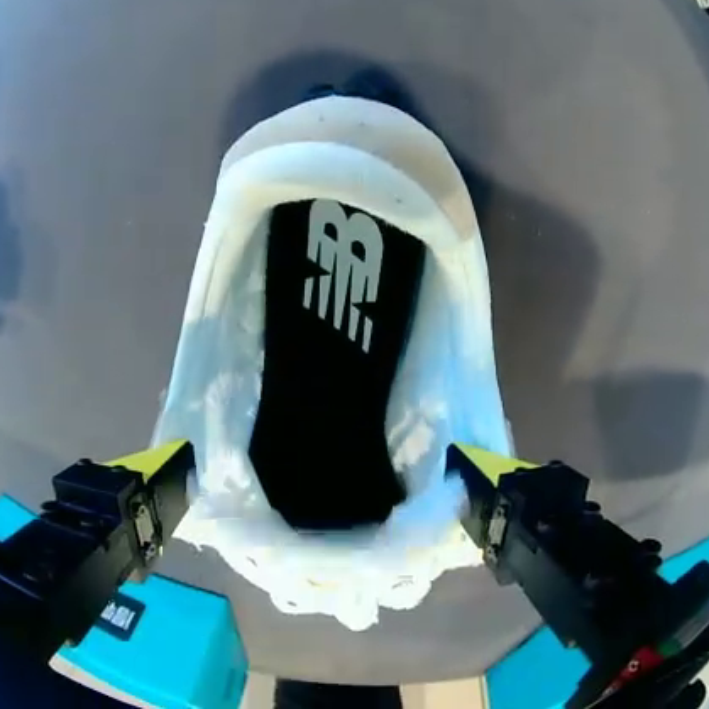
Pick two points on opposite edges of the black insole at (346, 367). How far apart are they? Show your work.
Physical span: about 5.3 cm
Edge pixels: (264, 361), (394, 372)
Span in pixels = sqrt((394 - 264)^2 + (372 - 361)^2) = 130 px
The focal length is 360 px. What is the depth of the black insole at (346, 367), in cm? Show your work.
Depth = focal length * physical span / span in pixels = 360 * 5.3 / 130 = 14.7 cm
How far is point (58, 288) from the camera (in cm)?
20.0
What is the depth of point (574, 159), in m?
0.146
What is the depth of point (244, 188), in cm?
8.7
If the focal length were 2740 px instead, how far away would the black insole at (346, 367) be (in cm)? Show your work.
Depth = focal length * physical span / span in pixels = 2740 * 5.3 / 130 = 111.7 cm
